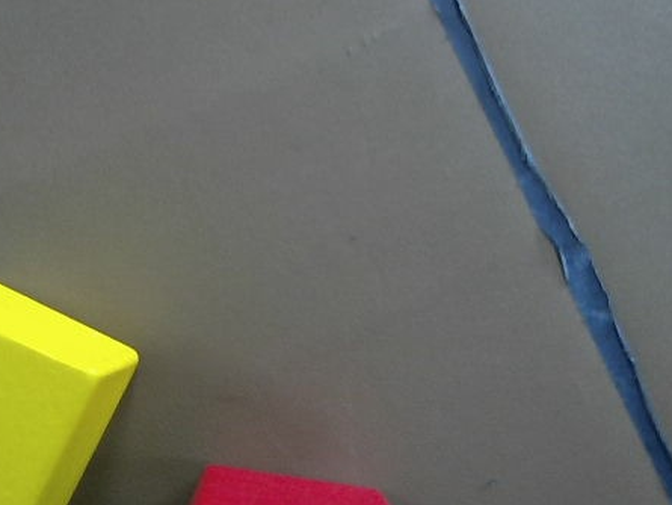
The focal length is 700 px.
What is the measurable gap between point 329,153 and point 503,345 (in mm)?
72

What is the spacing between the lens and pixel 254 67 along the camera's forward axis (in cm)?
19.7

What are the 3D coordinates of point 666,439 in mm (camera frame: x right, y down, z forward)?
(92, 52, 203)

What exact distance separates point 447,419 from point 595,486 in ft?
0.148

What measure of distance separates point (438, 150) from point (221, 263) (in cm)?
6.9

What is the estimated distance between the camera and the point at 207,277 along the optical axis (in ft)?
0.630

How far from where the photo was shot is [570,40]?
0.208 metres

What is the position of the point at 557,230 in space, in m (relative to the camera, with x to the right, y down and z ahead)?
(0.063, -0.006, 0.204)

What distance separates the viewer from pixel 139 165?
192mm

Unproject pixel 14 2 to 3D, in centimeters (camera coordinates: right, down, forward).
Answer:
(-9.1, -7.0, 19.1)

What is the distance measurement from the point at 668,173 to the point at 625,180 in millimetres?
13

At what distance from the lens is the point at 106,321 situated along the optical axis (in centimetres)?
18.8

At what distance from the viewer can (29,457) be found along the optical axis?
0.138m

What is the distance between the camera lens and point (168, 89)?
0.194 metres

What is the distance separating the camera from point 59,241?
188mm

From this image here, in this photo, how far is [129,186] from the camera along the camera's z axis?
191 millimetres

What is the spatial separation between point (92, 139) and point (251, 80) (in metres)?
0.047

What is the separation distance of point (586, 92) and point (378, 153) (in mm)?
64
